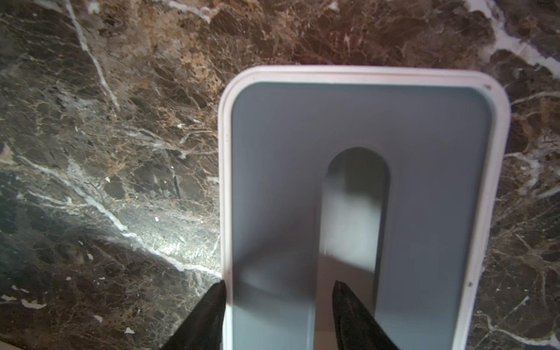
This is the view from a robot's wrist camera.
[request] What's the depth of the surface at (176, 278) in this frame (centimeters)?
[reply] 16.3
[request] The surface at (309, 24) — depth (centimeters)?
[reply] 13.2
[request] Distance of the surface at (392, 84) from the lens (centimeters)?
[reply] 8.1
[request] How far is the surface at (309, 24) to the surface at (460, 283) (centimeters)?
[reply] 16.2
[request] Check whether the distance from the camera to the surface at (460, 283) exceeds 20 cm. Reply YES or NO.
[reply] NO.
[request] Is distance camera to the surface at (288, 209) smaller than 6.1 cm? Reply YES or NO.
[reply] NO.
